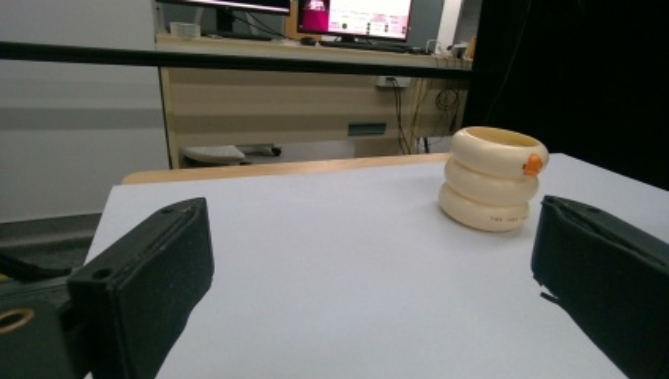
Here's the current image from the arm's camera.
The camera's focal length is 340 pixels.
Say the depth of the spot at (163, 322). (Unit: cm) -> 6.8 centimetres
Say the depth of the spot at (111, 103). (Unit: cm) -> 120.6 centimetres
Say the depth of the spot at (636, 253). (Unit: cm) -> 6.5 centimetres
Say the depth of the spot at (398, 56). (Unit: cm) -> 155.8 centimetres
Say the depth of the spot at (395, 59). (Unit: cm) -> 156.3 centimetres
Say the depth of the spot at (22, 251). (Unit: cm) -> 124.5 centimetres
